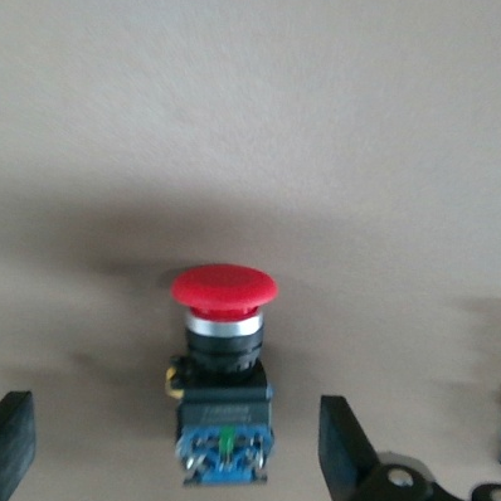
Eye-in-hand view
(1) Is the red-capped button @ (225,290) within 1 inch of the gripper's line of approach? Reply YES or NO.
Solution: NO
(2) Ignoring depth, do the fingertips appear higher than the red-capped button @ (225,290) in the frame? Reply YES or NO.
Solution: NO.
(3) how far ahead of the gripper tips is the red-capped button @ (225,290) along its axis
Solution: 1.7 centimetres.
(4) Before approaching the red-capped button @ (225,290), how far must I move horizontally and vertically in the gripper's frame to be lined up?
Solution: 1.6 centimetres right, 3.6 centimetres up.
